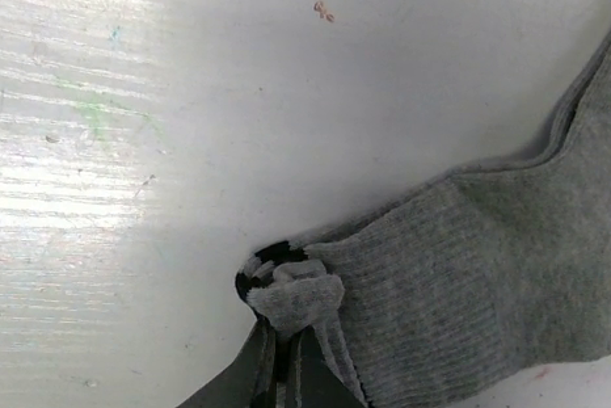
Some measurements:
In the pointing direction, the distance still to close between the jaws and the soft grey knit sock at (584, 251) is 0.03m.
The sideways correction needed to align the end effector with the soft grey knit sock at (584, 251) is 0.09m to the right.
